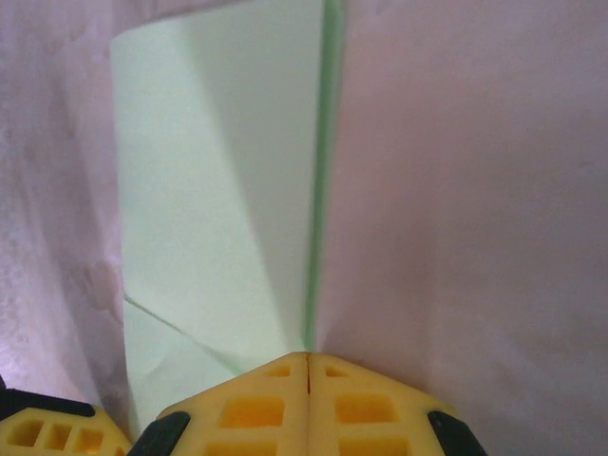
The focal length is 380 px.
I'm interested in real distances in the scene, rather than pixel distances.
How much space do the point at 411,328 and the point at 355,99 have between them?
50mm

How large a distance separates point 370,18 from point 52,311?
247 millimetres

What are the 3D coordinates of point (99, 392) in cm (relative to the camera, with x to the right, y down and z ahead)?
(-10.8, 8.4, 19.4)

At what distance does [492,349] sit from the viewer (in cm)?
6.8

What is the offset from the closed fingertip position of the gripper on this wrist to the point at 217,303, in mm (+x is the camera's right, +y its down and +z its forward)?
(-28, -13, 25)

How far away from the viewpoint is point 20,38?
0.711 ft

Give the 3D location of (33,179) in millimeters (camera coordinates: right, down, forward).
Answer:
(-167, -33, 228)

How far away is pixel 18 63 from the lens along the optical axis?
0.224 metres

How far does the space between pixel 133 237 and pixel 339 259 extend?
0.101 m

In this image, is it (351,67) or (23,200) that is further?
(23,200)

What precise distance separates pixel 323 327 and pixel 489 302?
0.040 meters

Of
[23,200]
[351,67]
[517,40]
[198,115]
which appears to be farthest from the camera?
[23,200]

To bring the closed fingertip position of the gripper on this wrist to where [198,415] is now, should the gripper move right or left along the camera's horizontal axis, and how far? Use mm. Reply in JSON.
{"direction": "left", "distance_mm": 19}

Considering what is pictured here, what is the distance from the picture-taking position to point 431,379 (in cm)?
7.6

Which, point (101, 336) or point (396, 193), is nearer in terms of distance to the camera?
point (396, 193)

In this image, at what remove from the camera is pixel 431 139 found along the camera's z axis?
0.071 metres

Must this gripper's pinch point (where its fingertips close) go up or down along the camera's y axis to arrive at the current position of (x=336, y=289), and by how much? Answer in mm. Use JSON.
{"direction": "up", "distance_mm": 22}

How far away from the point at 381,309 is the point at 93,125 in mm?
153

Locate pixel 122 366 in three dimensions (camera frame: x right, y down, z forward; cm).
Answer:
(-8.5, 6.2, 17.2)

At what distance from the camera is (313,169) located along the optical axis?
0.295ft

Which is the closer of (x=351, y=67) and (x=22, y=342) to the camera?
(x=351, y=67)

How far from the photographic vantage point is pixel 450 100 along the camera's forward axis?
68 millimetres

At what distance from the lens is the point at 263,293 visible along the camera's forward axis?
10.4cm

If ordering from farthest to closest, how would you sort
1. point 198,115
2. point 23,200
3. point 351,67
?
point 23,200 > point 198,115 > point 351,67

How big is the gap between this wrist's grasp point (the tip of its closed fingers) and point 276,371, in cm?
1.5

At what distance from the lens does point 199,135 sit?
0.385ft

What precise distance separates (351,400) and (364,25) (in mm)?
76
